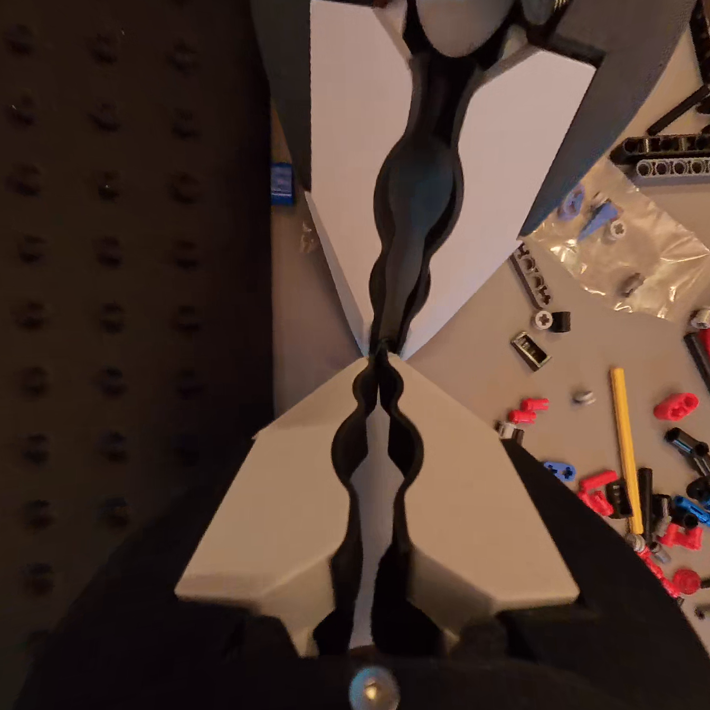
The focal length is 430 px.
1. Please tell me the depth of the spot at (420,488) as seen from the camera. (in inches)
3 in
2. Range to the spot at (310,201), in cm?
13 cm
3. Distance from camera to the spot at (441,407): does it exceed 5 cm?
yes
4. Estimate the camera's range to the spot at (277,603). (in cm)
6 cm
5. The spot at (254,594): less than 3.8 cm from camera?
no
